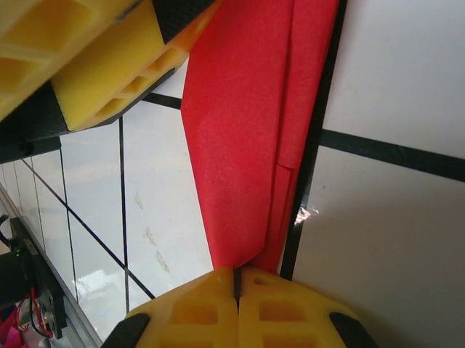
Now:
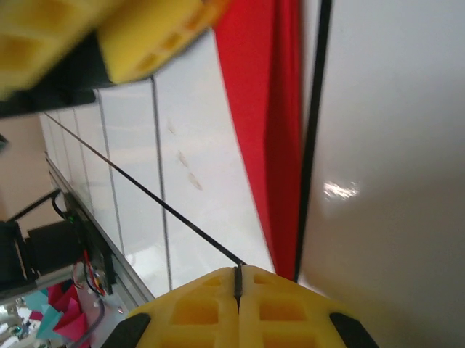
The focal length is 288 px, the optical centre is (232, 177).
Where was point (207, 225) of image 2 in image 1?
hidden
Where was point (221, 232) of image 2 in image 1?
hidden
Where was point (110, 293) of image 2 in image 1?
[59, 337]
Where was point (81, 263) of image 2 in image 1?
[27, 300]
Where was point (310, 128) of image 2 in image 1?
[287, 260]
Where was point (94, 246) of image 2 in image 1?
[44, 285]
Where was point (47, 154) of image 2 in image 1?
out of view
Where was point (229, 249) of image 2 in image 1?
hidden
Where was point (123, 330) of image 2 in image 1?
on the gripper
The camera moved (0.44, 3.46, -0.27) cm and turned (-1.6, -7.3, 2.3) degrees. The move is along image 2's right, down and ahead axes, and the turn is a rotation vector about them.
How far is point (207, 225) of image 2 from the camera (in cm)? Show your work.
Same point in image 1: hidden, so can't triangulate
Depth ≈ 14.1 cm
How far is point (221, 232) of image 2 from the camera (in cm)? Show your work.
Same point in image 1: hidden, so can't triangulate
Depth ≈ 13.3 cm
